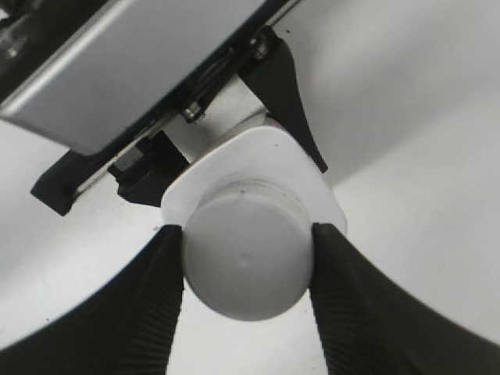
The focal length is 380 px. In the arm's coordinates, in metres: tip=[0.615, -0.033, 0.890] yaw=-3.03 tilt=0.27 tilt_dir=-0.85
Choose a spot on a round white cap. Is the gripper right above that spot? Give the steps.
Round white cap: pixel (246, 253)
Going straight down, the gripper lands at: (248, 253)
Error right in the picture ~ 0.002 m
Error up in the picture ~ 0.006 m
Picture right, in the arm's axes = (cos(yaw), sin(yaw)) = (cos(-3.03), sin(-3.03)) = (-0.994, -0.111)
Picture up, in the arm's axes = (-sin(yaw), cos(yaw)) = (0.111, -0.994)
Move = error right * picture right + error up * picture up = 0.002 * (-0.994, -0.111) + 0.006 * (0.111, -0.994) = (-0.001, -0.006) m
Target = tip + move = (0.615, -0.033) + (-0.001, -0.006) = (0.614, -0.039) m
Length of the move = sqrt((-0.001)**2 + (-0.006)**2) = 0.006 m
Lined up (within 0.02 m)? 0.006 < 0.02, so yes
